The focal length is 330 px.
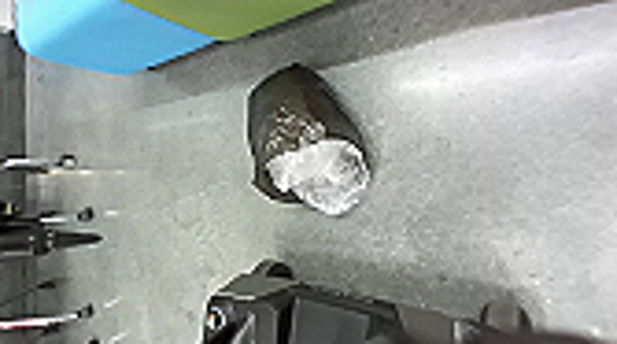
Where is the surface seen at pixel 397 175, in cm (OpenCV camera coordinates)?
(21.7, 0.9, 81.4)

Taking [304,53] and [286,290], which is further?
[304,53]

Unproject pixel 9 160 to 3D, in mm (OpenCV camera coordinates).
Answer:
(-1622, -60, 1812)

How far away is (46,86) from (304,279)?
2.159 m

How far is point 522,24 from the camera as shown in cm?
67.6

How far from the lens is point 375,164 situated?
2.779 feet

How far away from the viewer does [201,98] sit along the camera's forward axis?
123.7 centimetres

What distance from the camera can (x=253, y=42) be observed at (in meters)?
1.088

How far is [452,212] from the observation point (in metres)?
0.745

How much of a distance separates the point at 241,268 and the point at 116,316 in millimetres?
914

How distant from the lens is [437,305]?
2.493 ft

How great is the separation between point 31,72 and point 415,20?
2574 millimetres

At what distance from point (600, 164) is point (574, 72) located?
180mm

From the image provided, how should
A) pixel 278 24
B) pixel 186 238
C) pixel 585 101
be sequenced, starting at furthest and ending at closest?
pixel 186 238, pixel 278 24, pixel 585 101

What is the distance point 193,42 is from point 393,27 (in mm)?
591

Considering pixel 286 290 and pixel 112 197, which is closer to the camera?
pixel 286 290

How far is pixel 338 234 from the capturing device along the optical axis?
2.973 ft

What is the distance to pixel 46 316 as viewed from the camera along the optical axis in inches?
80.85

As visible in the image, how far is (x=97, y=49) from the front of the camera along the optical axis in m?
1.053

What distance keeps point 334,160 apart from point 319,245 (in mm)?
279

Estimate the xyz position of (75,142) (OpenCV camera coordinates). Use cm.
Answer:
(-128.7, -16.4, 185.0)

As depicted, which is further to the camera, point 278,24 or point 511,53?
point 278,24

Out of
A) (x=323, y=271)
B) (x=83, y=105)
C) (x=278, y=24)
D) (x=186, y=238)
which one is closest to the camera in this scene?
(x=323, y=271)
